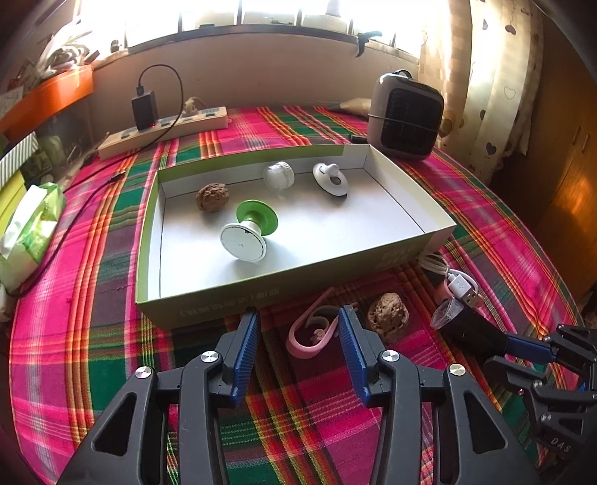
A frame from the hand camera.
farther object (the point at 127,114 | the point at 328,216) = the point at 127,114
the point at 339,228 camera range = 19.6 centimeters
front-most of the point at 269,163, the point at 239,73 = the point at 269,163
depth of the point at 140,409 = 4.6 centimeters
